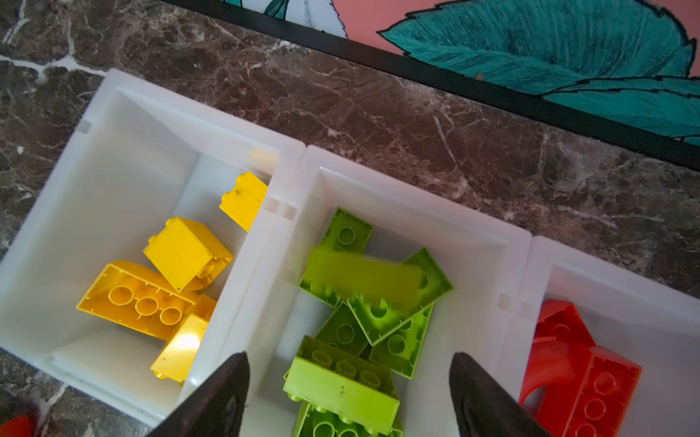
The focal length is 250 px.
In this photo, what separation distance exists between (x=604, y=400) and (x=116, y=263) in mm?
317

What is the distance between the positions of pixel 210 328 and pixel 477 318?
5.15 inches

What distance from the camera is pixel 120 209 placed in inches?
6.26

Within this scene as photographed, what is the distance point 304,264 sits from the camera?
0.550 ft

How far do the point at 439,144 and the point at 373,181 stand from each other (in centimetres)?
11.6

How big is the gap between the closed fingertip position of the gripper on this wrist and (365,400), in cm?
6.1

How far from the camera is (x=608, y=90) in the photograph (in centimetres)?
21.4

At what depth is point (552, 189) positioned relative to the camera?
0.203m

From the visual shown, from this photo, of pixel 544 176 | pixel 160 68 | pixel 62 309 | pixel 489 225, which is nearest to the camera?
pixel 489 225

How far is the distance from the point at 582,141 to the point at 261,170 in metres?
0.266

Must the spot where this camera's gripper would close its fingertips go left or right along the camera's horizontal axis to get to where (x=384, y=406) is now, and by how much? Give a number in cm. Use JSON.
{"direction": "right", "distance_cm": 2.1}

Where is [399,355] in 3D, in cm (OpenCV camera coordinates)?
(3.6, 8.4, 17.0)

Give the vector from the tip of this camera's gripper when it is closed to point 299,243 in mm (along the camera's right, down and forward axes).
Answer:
(-27, -40, 42)

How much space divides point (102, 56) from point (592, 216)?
0.452m

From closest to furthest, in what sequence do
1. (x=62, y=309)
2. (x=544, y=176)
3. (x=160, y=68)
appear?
1. (x=62, y=309)
2. (x=544, y=176)
3. (x=160, y=68)

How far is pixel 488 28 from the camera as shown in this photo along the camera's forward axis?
0.202 metres

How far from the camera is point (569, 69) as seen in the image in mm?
209

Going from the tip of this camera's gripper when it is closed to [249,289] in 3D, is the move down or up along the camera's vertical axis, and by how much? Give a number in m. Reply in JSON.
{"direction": "up", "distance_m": 0.021}

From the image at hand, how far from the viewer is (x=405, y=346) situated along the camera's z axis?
17.1 cm

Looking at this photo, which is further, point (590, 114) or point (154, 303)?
point (590, 114)

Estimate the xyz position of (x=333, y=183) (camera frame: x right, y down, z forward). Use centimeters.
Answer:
(-0.8, -2.1, 13.6)

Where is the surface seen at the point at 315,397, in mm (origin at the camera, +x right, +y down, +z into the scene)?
(-18, 90, 137)

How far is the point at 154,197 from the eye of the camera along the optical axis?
0.180 metres

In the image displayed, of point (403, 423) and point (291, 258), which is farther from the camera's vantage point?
point (403, 423)

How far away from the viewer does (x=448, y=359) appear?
5.30 inches

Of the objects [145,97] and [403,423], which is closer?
[145,97]
